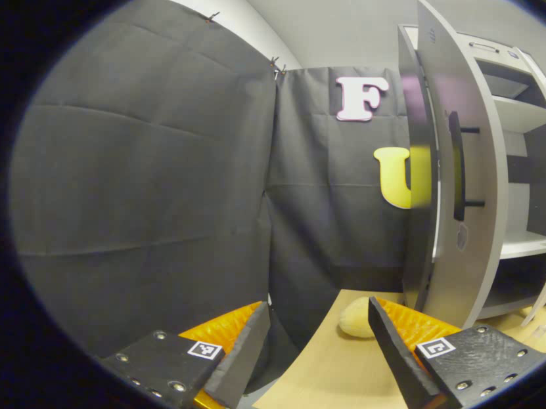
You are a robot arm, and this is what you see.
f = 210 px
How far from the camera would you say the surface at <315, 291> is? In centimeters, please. Its depth is about 93.4 cm.
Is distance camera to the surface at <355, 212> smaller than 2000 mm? yes
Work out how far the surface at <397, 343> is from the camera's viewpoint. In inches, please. Estimated at 2.7 in.
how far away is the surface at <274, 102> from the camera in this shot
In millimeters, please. Roughly 1082 mm from the viewpoint.
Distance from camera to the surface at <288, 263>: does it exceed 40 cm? yes
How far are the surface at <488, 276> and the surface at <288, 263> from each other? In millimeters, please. The distance is about 883 mm.
